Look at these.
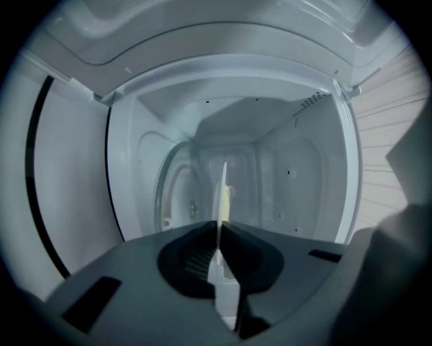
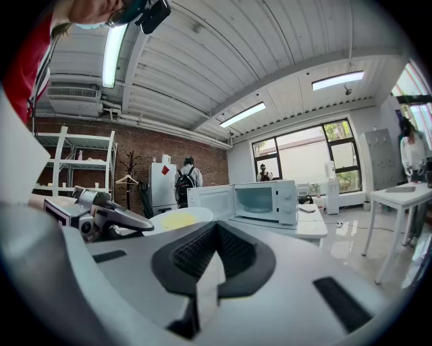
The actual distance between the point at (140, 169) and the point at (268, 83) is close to 288.3 centimetres.
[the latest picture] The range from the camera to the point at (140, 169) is 188.8 centimetres.
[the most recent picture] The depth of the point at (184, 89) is 149.2 centimetres.
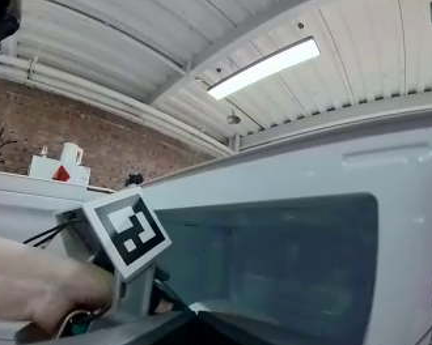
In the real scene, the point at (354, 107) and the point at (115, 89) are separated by 298.9 centimetres, point to point.
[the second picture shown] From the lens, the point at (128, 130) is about 173.6 centimetres away.
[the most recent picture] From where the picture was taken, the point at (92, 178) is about 199.0 centimetres away.
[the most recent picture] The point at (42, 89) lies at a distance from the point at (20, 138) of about 62.5 centimetres.
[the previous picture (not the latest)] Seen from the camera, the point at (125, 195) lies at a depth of 160.4 centimetres.
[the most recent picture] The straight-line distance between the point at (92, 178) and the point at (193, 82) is 158.4 centimetres.
